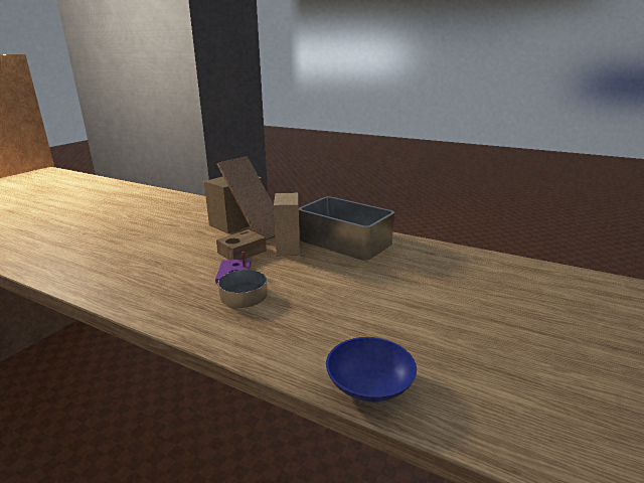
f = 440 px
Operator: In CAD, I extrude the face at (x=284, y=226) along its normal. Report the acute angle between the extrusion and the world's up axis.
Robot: 90 degrees
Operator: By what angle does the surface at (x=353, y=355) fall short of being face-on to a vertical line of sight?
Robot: 44 degrees
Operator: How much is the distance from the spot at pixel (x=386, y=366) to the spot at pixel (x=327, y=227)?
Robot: 15 inches
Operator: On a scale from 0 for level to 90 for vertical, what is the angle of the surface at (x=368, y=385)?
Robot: 0 degrees
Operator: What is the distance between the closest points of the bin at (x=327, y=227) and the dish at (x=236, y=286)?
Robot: 7 inches
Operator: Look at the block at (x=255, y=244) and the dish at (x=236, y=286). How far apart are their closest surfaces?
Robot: 3 inches
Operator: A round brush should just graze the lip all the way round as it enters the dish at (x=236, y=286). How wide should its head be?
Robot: 3 inches
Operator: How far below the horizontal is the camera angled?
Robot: 24 degrees
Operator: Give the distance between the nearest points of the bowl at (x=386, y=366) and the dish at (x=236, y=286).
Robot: 7 inches
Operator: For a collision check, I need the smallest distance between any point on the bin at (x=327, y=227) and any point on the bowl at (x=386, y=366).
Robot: 11 inches
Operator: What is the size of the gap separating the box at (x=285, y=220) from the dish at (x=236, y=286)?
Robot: 5 inches
